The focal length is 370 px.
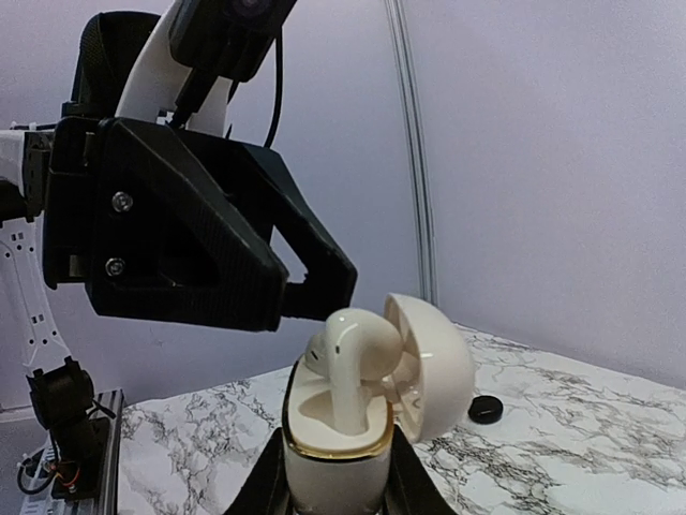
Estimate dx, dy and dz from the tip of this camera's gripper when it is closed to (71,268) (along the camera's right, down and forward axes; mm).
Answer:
(-99, -47, 21)

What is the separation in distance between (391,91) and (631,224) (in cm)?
61.8

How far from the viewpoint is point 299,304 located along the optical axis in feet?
0.35

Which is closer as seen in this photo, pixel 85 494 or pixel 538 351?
pixel 85 494

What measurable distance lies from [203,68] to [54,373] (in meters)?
0.44

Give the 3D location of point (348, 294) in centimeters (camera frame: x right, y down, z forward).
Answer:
(0.4, 1.1, 10.1)

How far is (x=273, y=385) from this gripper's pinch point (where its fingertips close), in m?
0.56

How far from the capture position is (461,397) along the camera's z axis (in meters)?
0.08

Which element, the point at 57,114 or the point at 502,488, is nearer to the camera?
the point at 502,488

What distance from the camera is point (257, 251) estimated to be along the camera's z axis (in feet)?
0.27

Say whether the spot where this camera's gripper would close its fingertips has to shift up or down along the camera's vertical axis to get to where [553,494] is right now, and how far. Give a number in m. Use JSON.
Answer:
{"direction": "down", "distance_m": 0.189}

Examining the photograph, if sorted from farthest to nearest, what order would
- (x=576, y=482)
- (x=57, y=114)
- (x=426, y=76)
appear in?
(x=426, y=76) > (x=57, y=114) > (x=576, y=482)

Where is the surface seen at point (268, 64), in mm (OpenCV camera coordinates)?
(-133, -390, 684)

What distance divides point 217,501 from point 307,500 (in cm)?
36.9

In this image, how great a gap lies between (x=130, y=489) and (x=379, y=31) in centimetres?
103.2

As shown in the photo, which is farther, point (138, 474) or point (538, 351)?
point (538, 351)

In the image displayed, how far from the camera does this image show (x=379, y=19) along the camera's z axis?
2.646 ft

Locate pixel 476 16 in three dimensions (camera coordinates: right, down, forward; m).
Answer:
(0.291, -0.484, 0.606)

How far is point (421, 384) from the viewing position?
0.252ft

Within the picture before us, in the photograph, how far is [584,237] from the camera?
0.51 m

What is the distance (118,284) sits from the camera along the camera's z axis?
0.346ft

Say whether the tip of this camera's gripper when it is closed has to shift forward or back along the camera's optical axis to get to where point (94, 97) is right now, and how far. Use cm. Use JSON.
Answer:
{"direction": "forward", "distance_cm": 6.5}

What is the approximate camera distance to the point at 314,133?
752 millimetres

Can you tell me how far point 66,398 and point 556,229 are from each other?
782 millimetres

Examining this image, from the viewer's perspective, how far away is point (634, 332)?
0.44 meters

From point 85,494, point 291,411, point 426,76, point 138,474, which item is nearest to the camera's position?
point 291,411

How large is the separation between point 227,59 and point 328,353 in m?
0.11
